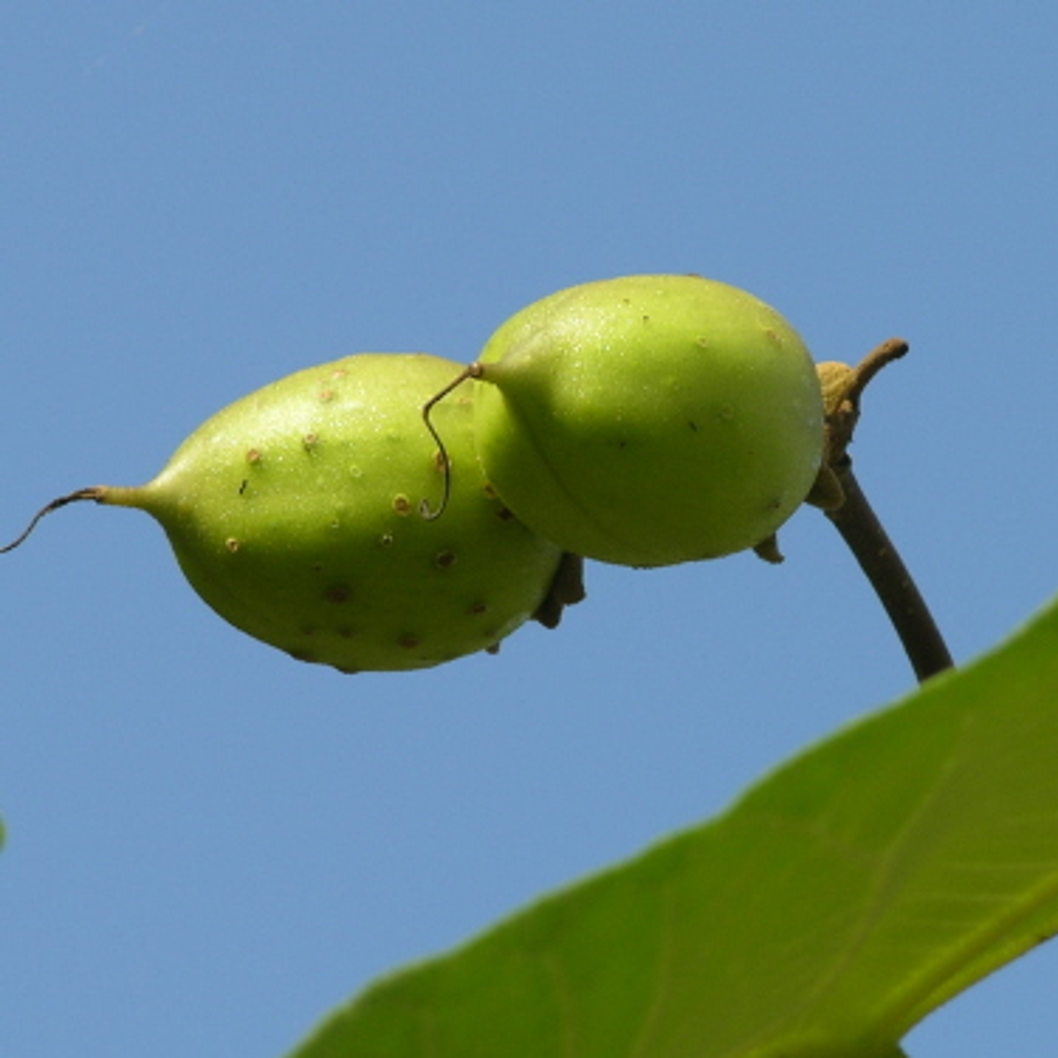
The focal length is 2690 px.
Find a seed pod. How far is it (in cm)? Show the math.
Position in the image: (348, 517)
Edge pixels: (94, 489), (545, 585)
Span in pixels = sqrt((545 - 94)**2 + (585 - 489)**2) = 461 px
Physical span ~ 3.4 cm
Depth = focal length * physical span / span in pixels = 2690 * 3.4 / 461 = 19.8 cm
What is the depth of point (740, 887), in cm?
12.0
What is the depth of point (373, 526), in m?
0.194
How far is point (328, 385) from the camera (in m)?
0.201
